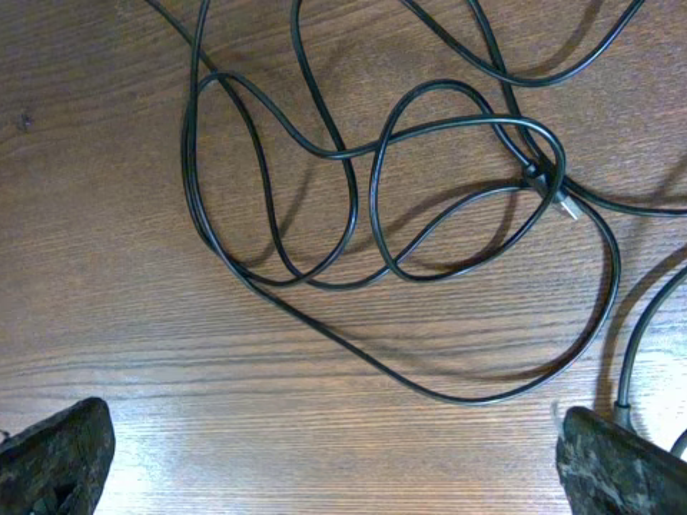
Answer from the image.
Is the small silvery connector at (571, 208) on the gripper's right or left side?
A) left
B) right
B
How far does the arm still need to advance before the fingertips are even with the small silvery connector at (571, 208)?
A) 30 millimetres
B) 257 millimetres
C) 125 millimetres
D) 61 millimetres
C
